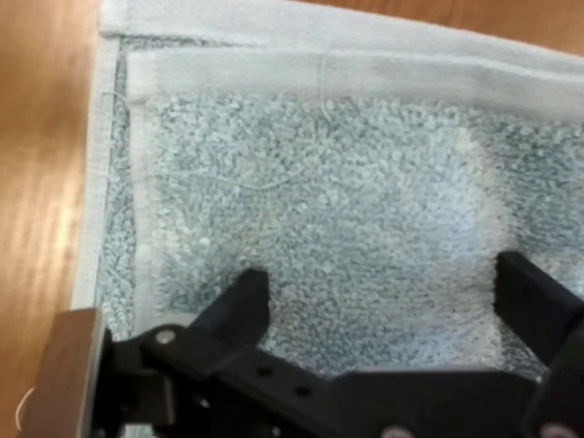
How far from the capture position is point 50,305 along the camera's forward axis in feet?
0.51

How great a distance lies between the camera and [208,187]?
14.8 centimetres

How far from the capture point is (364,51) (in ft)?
0.48

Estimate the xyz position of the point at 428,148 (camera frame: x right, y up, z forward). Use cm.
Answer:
(4.6, 2.4, 15.0)

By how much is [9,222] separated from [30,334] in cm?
3.9

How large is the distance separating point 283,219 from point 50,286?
83mm

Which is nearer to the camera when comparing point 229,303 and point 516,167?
point 229,303

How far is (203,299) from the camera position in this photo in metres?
0.15

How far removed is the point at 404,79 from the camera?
0.485ft

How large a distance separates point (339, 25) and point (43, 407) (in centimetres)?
13.2

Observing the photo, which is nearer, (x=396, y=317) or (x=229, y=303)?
(x=229, y=303)

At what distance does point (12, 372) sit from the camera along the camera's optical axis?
6.17 inches

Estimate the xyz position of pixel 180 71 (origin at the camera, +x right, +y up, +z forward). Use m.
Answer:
(-0.035, 0.047, 0.142)

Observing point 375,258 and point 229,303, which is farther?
point 375,258

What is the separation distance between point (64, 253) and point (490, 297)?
0.15 meters

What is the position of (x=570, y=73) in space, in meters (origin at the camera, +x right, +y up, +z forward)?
(0.097, 0.051, 0.154)

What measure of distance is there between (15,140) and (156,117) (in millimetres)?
47

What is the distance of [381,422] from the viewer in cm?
7.3

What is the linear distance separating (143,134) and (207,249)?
0.04 metres

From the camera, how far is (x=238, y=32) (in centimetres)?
14.5

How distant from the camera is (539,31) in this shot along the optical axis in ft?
0.52
